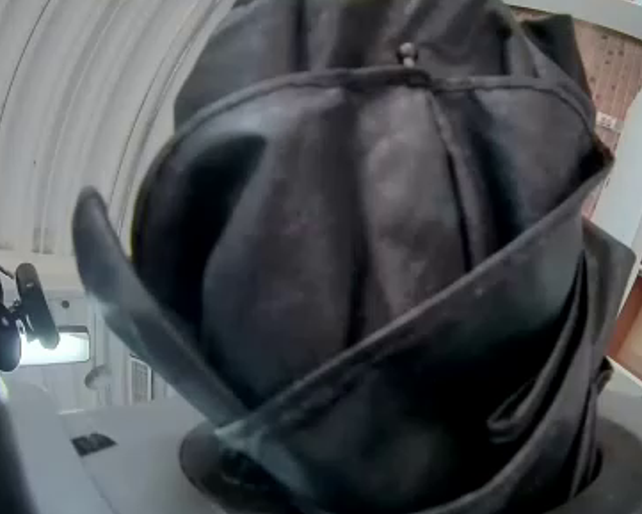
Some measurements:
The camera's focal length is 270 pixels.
Question: How much more distant than the surface at x=628, y=312 is the surface at x=207, y=15? Measure in mm. Tell me briefly.
Answer: Depth difference is 824 millimeters.

Question: Is the surface at x=630, y=200 in excess of 300 millimeters from the lens?
Answer: Yep

Question: What's the distance from my viewpoint to the surface at x=598, y=70? Measure in mm. Tell me briefly.
Answer: Roughly 773 millimeters from the viewpoint.

